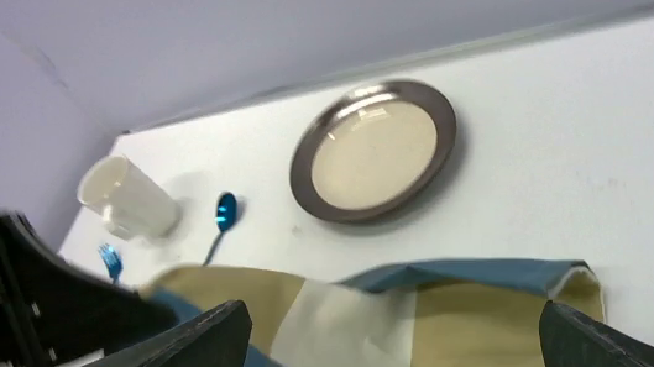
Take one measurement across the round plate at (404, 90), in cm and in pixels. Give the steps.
Real size ≈ 21.8 cm
Edges: (305, 211), (437, 92)
Apparent size = sqrt((437 - 305)^2 + (211 - 92)^2) = 178 px
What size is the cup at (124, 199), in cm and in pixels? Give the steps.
Real size ≈ 12.6 cm
Edges: (92, 167), (160, 235)
Apparent size = sqrt((160 - 92)^2 + (235 - 167)^2) = 96 px
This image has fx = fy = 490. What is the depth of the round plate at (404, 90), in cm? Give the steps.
Distance from the camera = focal length * real size / apparent size = 490 * 21.8 / 178 = 60.0 cm
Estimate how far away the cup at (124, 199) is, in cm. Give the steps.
Distance from the camera = focal length * real size / apparent size = 490 * 12.6 / 96 = 64.3 cm
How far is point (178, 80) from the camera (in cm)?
83.7
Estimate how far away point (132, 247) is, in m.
0.715
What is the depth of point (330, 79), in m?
0.743
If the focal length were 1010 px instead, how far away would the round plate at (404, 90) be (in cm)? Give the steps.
Distance from the camera = focal length * real size / apparent size = 1010 * 21.8 / 178 = 123.7 cm
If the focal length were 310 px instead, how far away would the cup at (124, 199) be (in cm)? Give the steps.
Distance from the camera = focal length * real size / apparent size = 310 * 12.6 / 96 = 40.7 cm
